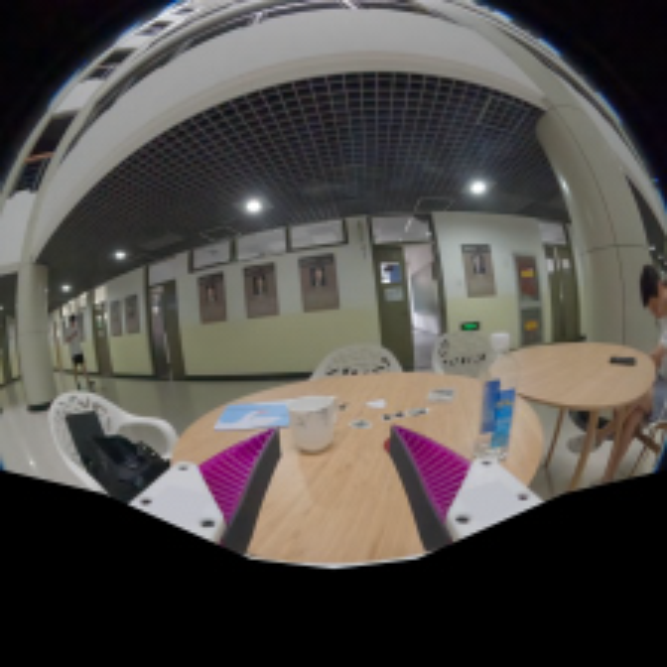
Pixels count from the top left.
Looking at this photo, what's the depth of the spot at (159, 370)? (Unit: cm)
About 672.2 cm.
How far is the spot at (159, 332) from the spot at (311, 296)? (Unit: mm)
About 4879 mm.
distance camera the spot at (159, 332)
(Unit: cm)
About 667.0 cm.
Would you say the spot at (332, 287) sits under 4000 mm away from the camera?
No.
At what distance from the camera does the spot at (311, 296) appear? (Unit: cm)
About 627.3 cm.
